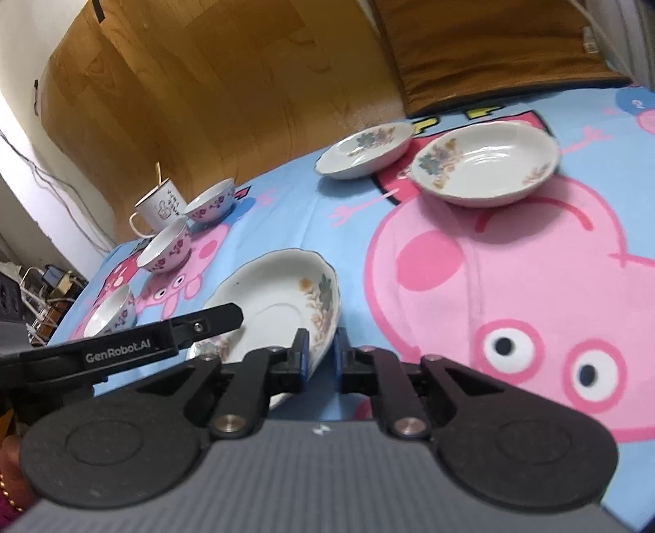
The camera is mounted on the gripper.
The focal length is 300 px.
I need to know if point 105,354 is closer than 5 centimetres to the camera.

No

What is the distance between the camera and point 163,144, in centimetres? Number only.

56

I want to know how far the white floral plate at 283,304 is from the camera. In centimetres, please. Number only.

19

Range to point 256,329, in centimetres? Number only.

18

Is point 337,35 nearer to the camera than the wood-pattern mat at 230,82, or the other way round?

point 337,35

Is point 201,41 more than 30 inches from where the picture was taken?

No

